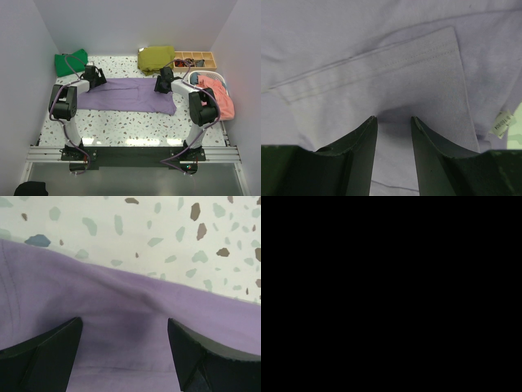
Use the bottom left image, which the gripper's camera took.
[request] How far away does the purple cloth seen at (122, 302) sit from the point where this was shot?
[reply] Maybe 16.3 centimeters.
